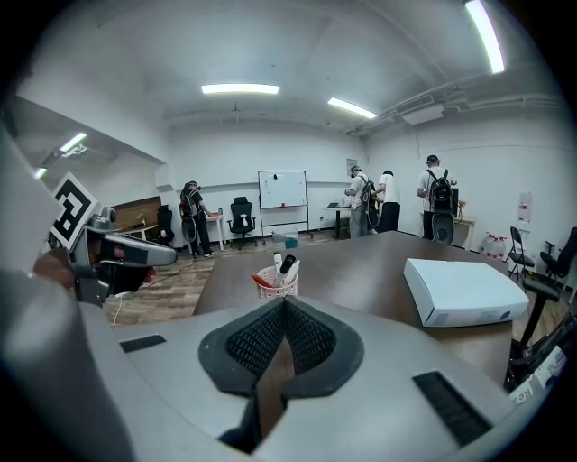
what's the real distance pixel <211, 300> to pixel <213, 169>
3.35 m
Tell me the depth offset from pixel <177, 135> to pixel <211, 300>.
-2.08 m
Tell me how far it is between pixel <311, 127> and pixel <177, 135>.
3.51 m
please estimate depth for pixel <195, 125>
2.48 m
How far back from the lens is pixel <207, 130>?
2.60 m
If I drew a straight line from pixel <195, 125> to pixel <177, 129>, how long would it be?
0.49 m
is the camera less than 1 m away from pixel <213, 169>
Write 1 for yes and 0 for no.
0
